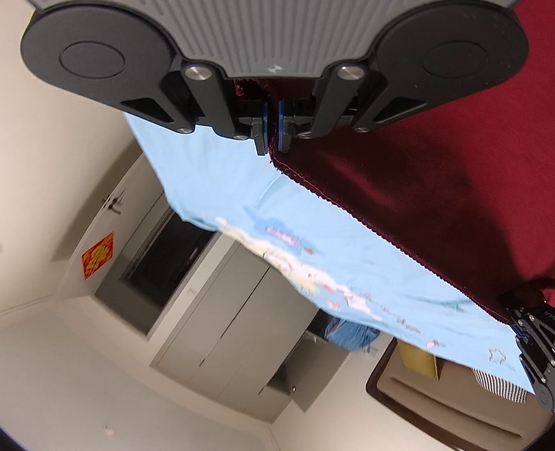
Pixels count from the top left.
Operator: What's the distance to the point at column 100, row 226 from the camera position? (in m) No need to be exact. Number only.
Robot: 1.9
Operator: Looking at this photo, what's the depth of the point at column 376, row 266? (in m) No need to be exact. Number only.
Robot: 0.5
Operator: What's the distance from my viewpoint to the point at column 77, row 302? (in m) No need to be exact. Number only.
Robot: 2.4
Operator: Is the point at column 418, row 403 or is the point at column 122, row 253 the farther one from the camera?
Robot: point at column 122, row 253
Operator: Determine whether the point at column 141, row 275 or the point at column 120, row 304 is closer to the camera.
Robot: point at column 120, row 304
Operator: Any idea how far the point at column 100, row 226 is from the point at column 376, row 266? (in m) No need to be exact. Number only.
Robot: 2.3
